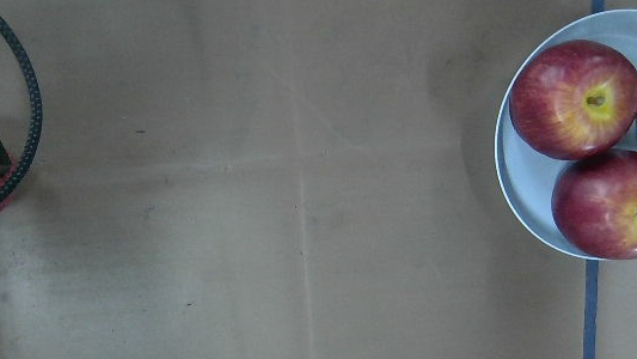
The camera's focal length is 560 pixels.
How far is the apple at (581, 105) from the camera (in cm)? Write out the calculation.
True size: about 7.6 cm
Endpoints: (534, 58), (617, 141)
Size in the image = sqrt((617 - 534)^2 + (141 - 58)^2) = 117 px
Depth = focal length * true size / size in the image = 560 * 7.6 / 117 = 36.4 cm
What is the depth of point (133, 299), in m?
0.45
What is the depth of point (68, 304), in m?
0.45
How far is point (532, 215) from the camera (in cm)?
42.6
